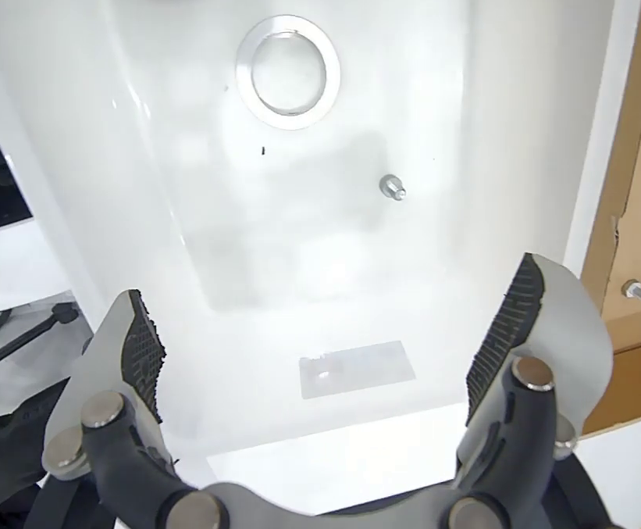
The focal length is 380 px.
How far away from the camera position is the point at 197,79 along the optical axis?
18.7 cm

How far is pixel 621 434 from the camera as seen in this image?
177.2 centimetres

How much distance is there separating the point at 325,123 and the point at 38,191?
0.439ft

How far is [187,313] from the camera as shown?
252mm

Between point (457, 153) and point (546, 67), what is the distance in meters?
0.07

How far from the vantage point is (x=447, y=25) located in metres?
0.19

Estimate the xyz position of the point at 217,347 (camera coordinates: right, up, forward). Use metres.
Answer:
(-0.077, -0.060, 0.269)

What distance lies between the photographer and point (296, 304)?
10.20 inches

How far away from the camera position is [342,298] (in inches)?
10.28

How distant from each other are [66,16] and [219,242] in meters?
0.13

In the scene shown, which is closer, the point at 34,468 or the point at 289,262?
the point at 289,262

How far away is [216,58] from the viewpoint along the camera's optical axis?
0.18 metres

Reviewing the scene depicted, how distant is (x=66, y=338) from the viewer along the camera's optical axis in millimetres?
1019

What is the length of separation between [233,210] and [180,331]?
9.7 centimetres

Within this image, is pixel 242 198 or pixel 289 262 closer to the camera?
pixel 242 198

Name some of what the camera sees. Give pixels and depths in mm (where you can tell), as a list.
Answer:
- short silver stud [392,186]: 216 mm
- flat silver metal ring [289,71]
- white tray [483,66]: 198 mm

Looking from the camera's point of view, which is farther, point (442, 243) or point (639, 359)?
point (639, 359)

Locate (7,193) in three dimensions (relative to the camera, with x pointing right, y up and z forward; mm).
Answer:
(-496, 111, 590)
